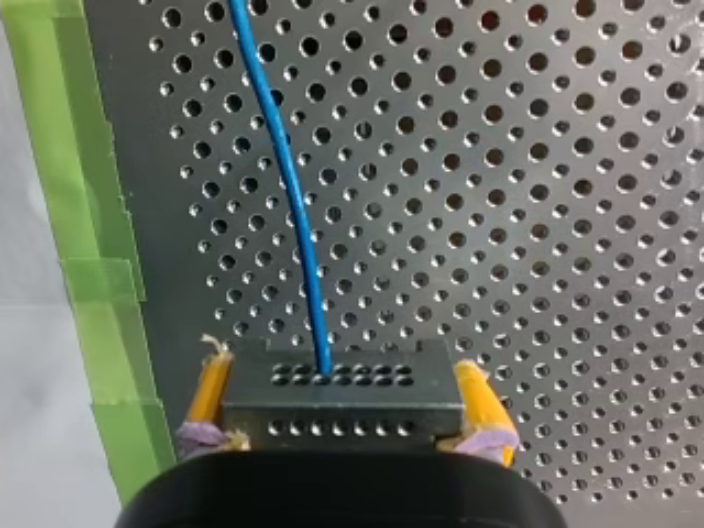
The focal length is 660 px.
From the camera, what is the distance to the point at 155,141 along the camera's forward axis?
32.4 cm

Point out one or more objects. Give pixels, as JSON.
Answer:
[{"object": "blue cable", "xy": [291, 199]}, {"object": "black connector", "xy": [344, 416]}]

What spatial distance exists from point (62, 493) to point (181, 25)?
11.95 inches

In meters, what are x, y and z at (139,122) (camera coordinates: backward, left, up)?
(-0.321, 0.103, 0.069)

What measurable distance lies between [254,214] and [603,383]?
209mm

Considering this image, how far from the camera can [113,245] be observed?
34.8cm

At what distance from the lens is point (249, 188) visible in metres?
0.334

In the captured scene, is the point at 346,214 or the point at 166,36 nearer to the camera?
the point at 166,36

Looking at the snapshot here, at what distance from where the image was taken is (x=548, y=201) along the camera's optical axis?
32.4 centimetres

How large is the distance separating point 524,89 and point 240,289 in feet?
0.567

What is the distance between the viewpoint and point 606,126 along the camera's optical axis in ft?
1.024

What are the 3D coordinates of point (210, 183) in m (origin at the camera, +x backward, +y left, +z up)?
(-0.335, 0.072, 0.041)

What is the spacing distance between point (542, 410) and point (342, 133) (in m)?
0.189

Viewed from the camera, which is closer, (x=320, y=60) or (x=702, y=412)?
(x=320, y=60)

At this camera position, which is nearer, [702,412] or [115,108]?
[115,108]

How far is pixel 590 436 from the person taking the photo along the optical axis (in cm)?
37.5

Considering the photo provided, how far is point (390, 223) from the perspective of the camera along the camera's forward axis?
334mm

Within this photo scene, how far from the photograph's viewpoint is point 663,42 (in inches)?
11.56
